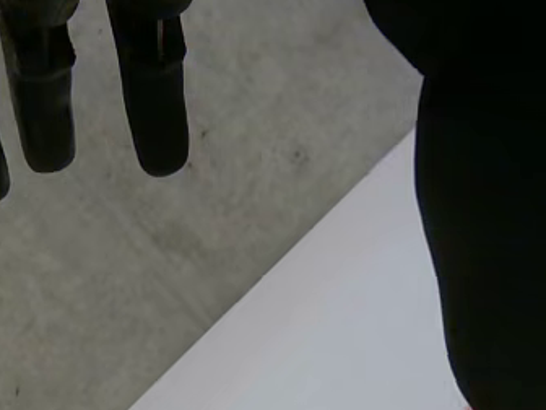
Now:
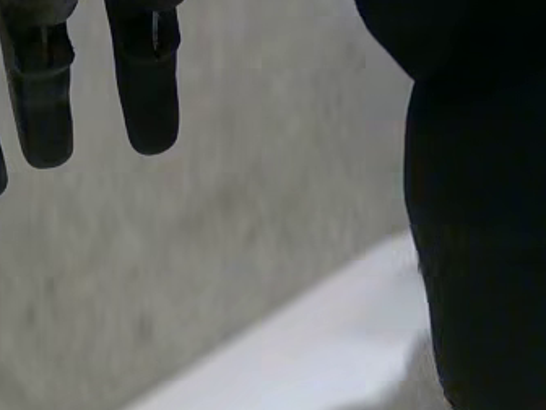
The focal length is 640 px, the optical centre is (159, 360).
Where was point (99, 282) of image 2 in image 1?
[249, 120]
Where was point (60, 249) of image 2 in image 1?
[205, 96]
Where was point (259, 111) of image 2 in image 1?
out of view
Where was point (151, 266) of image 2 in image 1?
[296, 91]
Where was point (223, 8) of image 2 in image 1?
out of view
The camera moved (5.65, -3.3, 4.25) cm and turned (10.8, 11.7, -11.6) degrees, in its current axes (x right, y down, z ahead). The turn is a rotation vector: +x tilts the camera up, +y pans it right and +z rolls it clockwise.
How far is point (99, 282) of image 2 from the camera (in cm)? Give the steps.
In image 1: (249, 120)
Lens distortion: small
With the camera's turn undone = (249, 120) rotated by (-10.8, -11.7, 11.6) degrees = (149, 260)
Parallax in x = 149 - 99 = 50 px
Pixels from centre = 149 - 159 = -10 px
Depth = (focal length * move right - pixels from centre * move ahead) / parallax = (640 * 5.65 - (-10) * 4.25) / 50 = (3616 - (-42.5)) / 50 = 3658.5 / 50 = 73.2 cm
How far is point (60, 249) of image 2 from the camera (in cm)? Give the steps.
In image 1: (205, 96)
Lens distortion: small
With the camera's turn undone = (205, 96) rotated by (-10.8, -11.7, 11.6) degrees = (113, 229)
Parallax in x = 113 - 60 = 53 px
Pixels from centre = 113 - 159 = -46 px
Depth = (focal length * move right - pixels from centre * move ahead) / parallax = (640 * 5.65 - (-46) * 4.25) / 53 = (3616 - (-195.5)) / 53 = 3811.5 / 53 = 71.9 cm
